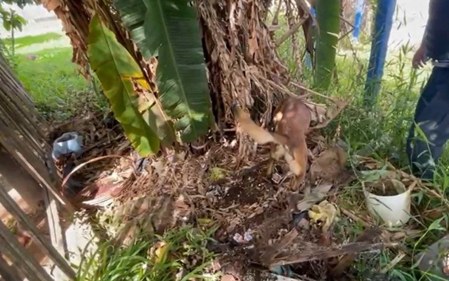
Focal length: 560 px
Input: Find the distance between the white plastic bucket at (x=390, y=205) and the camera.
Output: 309.2 cm
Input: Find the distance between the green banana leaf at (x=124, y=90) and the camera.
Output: 316.1 cm
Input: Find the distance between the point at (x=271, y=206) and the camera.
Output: 329.0 cm
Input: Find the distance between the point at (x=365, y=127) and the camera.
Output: 362.5 cm
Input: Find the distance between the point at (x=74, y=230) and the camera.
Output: 336.0 cm
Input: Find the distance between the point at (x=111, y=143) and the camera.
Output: 414.7 cm
